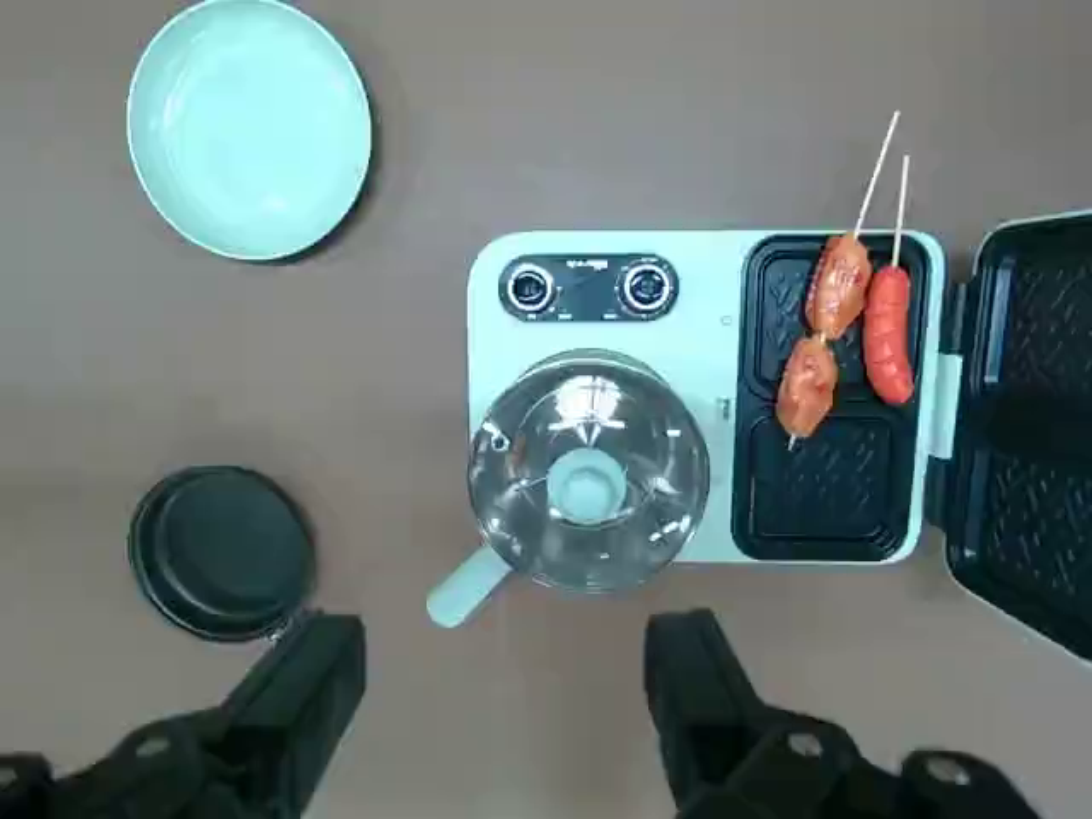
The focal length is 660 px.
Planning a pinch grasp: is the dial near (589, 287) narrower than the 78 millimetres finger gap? yes
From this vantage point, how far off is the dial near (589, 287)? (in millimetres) Roughly 496 millimetres.
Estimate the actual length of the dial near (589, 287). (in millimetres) My estimate is 133 millimetres.
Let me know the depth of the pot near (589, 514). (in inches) Roughly 15.7 inches.
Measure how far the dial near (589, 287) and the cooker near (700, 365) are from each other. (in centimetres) Estimated: 10.3 centimetres.
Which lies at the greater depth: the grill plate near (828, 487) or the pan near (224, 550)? The pan, I'd say.
